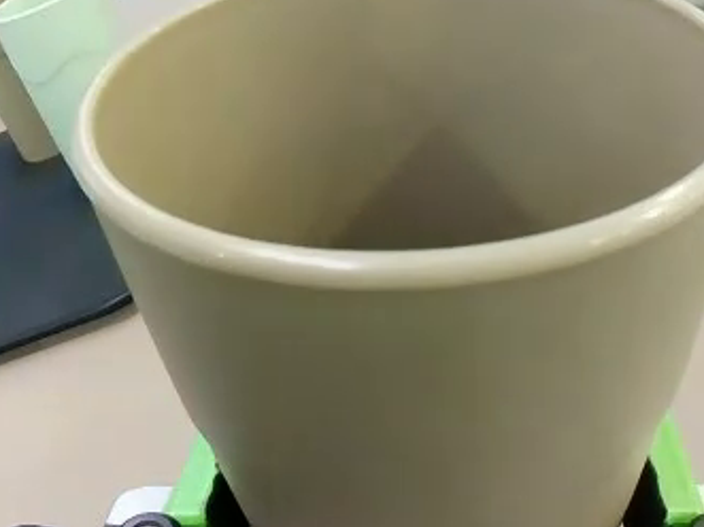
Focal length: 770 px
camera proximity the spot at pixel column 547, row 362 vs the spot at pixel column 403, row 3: the spot at pixel column 547, row 362
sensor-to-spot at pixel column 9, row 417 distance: 411 mm
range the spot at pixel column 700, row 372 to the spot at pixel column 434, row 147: 252 mm
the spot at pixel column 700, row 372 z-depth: 323 mm
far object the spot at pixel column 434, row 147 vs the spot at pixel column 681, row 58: the spot at pixel column 434, row 147
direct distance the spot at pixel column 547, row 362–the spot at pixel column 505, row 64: 65 mm
